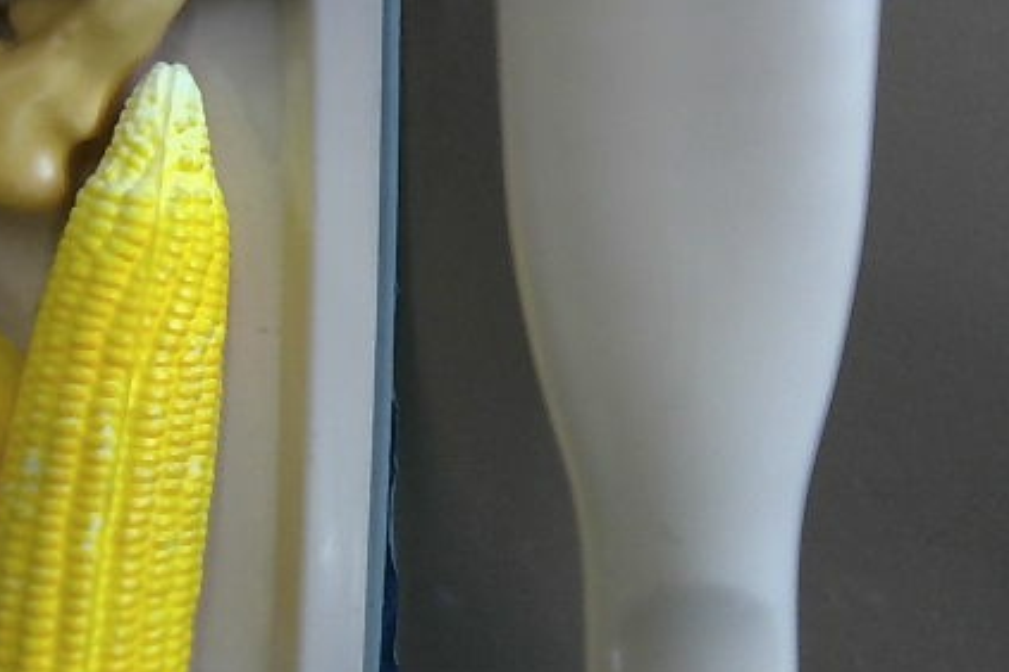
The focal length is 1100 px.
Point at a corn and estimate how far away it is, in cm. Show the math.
Location: (98, 532)
Edges: (17, 404), (215, 431)
Span in pixels = sqrt((215 - 17)**2 + (431 - 404)**2) = 200 px
Physical span ~ 4.4 cm
Depth = focal length * physical span / span in pixels = 1100 * 4.4 / 200 = 24.2 cm
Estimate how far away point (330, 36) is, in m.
0.28
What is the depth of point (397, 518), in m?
0.32
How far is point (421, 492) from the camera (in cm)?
32.1
